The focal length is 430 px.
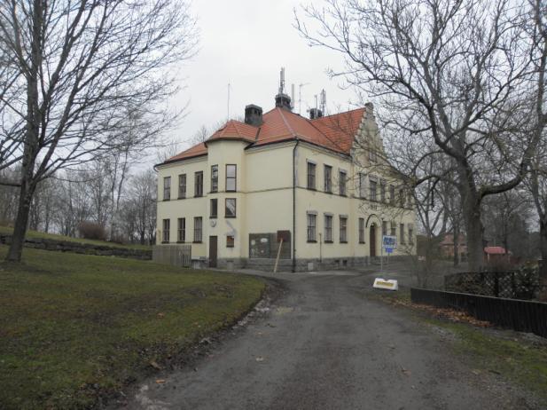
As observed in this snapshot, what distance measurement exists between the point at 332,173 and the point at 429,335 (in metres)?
23.6

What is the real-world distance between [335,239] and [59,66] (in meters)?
23.7

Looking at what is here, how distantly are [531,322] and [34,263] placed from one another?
14.8 metres

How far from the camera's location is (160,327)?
781 centimetres

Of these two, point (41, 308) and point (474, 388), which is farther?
point (41, 308)

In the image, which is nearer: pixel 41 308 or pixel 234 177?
pixel 41 308

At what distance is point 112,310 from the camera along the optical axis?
8500 mm

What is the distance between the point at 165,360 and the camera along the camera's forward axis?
6285 millimetres

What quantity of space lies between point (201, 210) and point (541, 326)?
2788 centimetres

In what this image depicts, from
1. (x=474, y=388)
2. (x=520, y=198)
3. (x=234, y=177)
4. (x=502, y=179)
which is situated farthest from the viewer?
(x=234, y=177)

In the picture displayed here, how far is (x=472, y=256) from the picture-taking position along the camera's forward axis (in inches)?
609

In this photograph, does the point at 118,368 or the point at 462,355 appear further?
the point at 462,355

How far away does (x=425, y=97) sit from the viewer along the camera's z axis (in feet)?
46.2

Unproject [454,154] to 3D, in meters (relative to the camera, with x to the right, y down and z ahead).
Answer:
(6.04, -1.67, 14.27)

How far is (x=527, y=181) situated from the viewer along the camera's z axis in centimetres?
1455

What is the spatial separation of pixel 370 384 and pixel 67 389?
3585 mm

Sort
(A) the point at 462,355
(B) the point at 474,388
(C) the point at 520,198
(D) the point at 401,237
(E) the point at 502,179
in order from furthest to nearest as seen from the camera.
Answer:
(D) the point at 401,237 > (C) the point at 520,198 > (E) the point at 502,179 > (A) the point at 462,355 > (B) the point at 474,388

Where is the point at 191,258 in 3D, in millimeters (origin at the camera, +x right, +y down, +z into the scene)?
(-6018, 3915, 31219)

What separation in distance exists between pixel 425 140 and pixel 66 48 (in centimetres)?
1293

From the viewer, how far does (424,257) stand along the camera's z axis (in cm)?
1595

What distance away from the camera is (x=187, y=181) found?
117 feet

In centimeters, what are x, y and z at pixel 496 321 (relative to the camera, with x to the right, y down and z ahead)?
(511, 268, 982)

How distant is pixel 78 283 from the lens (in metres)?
11.3
